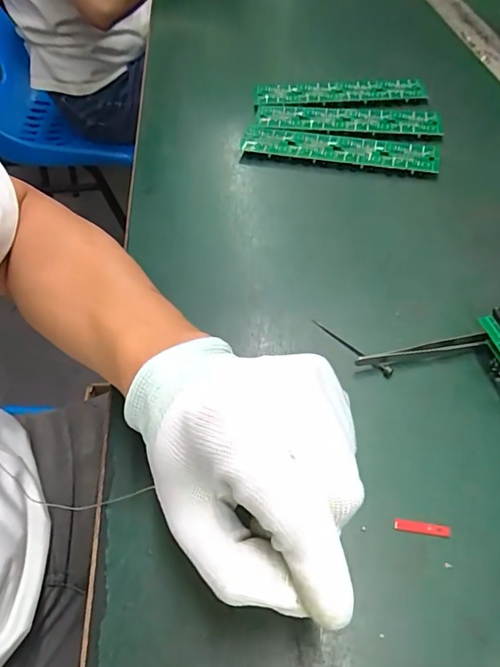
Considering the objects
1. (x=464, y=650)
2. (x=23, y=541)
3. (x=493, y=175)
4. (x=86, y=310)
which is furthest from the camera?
(x=493, y=175)

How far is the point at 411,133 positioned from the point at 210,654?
44.9 cm

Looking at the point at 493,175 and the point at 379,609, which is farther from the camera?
the point at 493,175

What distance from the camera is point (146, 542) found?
24.7cm

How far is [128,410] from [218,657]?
121 mm

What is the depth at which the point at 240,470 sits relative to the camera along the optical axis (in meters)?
0.151

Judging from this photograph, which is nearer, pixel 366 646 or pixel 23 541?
pixel 366 646

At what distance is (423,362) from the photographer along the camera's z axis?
306 millimetres

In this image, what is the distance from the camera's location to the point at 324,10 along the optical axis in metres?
0.809

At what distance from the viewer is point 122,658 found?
21.7cm

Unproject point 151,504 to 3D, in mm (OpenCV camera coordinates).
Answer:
(-53, 93, 258)

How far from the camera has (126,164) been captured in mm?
1042

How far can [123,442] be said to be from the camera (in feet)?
0.922

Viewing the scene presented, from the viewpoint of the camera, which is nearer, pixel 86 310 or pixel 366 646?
pixel 366 646

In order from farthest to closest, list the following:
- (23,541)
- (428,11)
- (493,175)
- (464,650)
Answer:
(428,11) → (493,175) → (23,541) → (464,650)

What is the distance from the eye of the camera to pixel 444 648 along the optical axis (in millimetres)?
213

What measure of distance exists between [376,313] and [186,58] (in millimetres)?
667

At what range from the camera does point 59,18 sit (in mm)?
803

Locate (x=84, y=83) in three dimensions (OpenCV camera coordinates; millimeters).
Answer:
(-319, -481, 914)

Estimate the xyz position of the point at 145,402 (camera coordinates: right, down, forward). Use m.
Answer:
(-0.048, 0.032, 0.219)

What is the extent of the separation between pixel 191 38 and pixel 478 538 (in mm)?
908

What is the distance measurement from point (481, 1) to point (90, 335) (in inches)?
29.14

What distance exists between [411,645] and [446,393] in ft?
0.454
